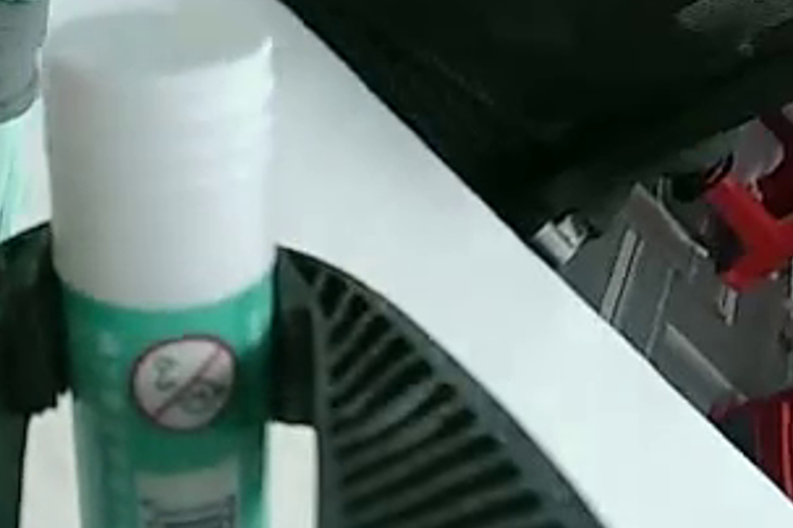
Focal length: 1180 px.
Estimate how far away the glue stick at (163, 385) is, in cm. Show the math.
Real size: about 2.0 cm
Edge pixels: (74, 387), (265, 383)
Size in the image = sqrt((265 - 74)^2 + (387 - 383)^2) = 191 px
Depth = focal length * real size / size in the image = 1180 * 2.0 / 191 = 12.4 cm
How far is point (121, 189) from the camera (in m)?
0.114
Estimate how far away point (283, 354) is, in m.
0.126
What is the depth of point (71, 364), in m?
0.124
